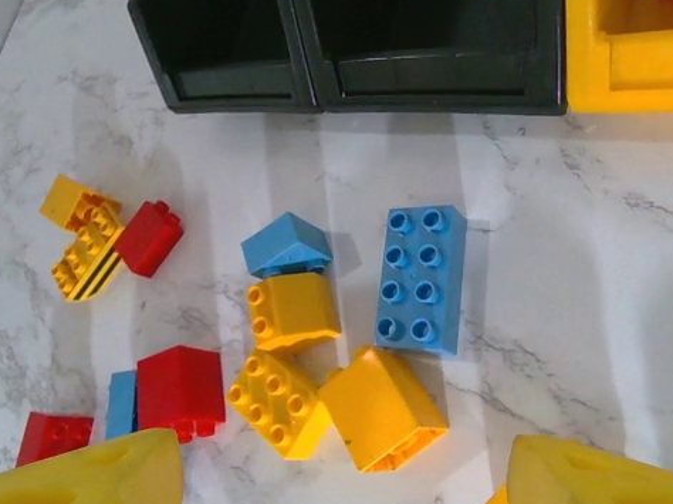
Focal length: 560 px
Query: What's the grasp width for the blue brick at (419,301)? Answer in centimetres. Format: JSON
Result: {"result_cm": 3.6}
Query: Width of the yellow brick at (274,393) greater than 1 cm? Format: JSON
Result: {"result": true}
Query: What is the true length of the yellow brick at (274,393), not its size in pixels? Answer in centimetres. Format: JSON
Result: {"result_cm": 5.0}
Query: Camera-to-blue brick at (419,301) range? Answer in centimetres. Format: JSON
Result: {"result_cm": 23.3}
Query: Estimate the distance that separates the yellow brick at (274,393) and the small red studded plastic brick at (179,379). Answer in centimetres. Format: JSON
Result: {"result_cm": 5.5}
